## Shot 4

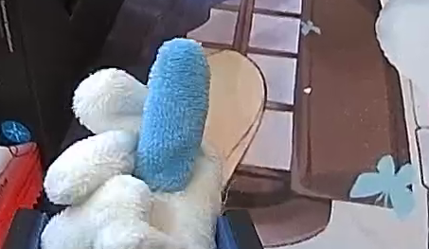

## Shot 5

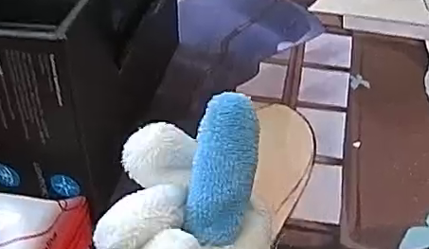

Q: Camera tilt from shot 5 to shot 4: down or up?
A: down
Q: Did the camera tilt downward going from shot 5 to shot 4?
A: yes
